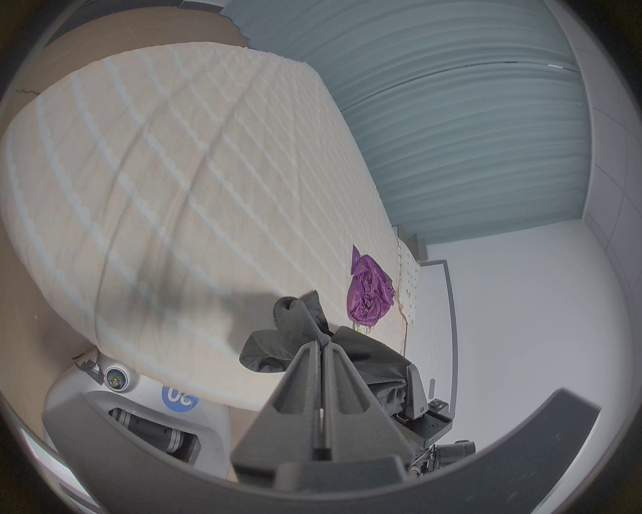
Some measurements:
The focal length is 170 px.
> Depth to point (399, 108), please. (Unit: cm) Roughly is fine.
That's 103 cm.
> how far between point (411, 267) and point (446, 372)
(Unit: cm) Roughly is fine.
Around 96 cm, point to point.
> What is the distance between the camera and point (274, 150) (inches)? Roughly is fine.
Somewhere near 16 in.
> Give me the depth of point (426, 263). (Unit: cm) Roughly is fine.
It's 169 cm away.
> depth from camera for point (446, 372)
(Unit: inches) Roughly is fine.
The depth is 38 in.
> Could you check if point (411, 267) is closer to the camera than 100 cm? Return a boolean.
False
